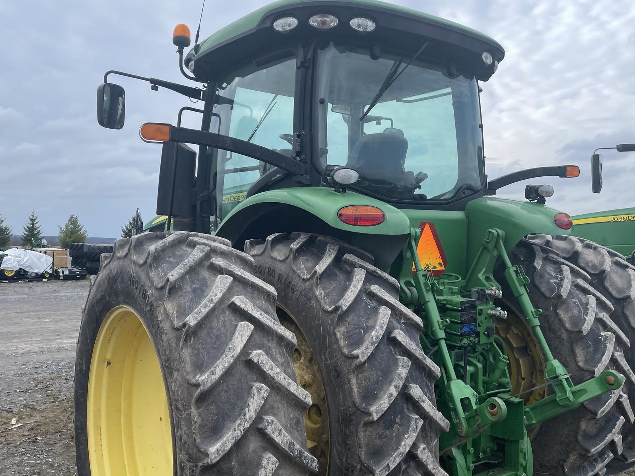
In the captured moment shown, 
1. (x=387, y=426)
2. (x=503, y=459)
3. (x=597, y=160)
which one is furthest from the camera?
(x=597, y=160)

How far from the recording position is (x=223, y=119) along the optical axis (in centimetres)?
357

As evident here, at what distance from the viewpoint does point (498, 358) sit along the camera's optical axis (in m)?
2.73

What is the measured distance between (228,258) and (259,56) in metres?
1.62

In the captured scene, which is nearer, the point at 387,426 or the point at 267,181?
the point at 387,426

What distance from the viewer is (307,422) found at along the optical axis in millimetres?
2340

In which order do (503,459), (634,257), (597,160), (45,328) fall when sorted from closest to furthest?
(503,459)
(597,160)
(634,257)
(45,328)

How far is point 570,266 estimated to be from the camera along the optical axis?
3.16m

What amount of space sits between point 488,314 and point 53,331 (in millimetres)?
9776

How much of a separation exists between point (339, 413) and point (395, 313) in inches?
17.4

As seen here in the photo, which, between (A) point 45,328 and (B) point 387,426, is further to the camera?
(A) point 45,328

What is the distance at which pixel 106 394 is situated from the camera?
272 centimetres

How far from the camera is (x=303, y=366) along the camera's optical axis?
7.76 feet

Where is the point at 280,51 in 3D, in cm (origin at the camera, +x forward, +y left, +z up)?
(299, 21, 104)

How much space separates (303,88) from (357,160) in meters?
0.47

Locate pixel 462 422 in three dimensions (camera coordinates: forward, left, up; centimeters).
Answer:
(222, -59, -75)

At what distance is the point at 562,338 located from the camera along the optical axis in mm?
2901

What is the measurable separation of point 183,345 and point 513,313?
6.80 ft

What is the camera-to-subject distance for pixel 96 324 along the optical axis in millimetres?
2584

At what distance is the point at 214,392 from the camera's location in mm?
1703

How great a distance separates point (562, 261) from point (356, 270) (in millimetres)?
1571

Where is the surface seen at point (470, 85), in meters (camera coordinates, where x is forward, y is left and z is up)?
(3.40, -0.96, 0.96)

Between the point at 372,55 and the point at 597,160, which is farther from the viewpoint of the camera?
the point at 597,160
